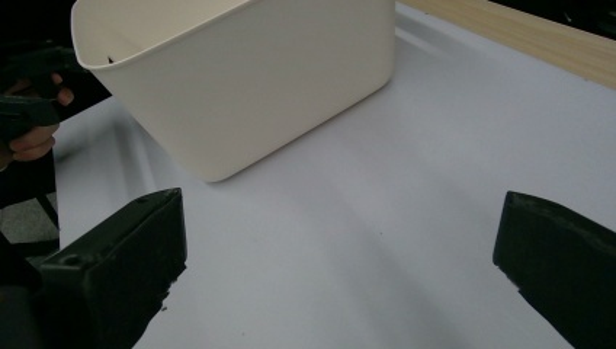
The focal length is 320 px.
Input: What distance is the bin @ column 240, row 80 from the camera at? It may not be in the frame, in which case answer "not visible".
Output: 242 millimetres
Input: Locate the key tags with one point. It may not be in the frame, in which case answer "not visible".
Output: not visible
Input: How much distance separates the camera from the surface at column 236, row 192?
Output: 305 millimetres
